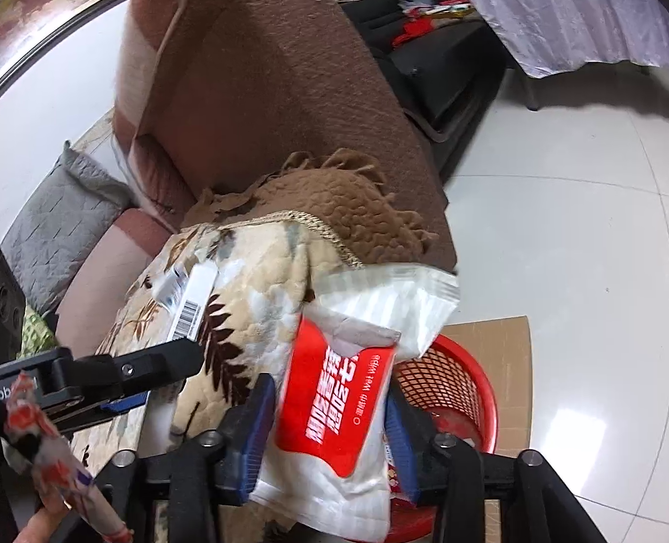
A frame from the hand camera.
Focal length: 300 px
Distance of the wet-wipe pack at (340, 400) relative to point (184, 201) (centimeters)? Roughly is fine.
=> Just about 97 cm.
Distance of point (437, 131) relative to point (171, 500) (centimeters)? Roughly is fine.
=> Just about 97 cm.
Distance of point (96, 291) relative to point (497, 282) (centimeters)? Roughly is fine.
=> Just about 112 cm.
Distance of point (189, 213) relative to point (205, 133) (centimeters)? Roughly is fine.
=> Just about 34 cm.
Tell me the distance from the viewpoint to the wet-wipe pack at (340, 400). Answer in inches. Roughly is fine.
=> Roughly 4 in.
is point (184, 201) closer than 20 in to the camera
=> Nope.
